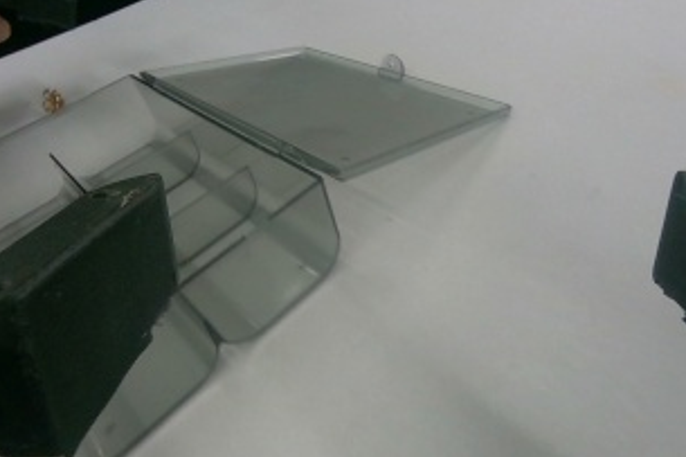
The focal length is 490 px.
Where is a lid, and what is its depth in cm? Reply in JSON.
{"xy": [338, 113], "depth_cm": 29.5}
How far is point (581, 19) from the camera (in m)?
0.336
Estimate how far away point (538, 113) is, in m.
0.262
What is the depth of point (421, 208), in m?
0.222
